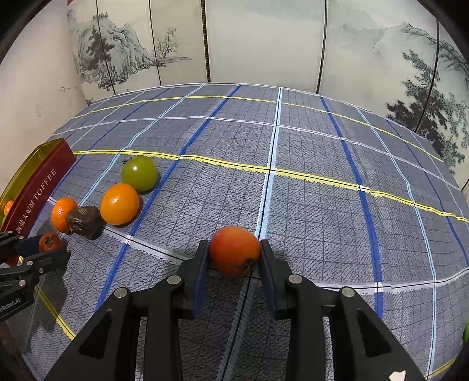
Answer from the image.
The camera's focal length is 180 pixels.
Nudge the green tomato at <140, 173> a little rightward in the picture: are the orange-red tomato at <233, 249> and the green tomato at <140, 173> then closer together or further apart?
Answer:
closer together
If you listed the objects in the order a Hebrew reader scans a line, which comes last, the orange-red tomato at <233, 249> or the green tomato at <140, 173>?
Answer:
the green tomato
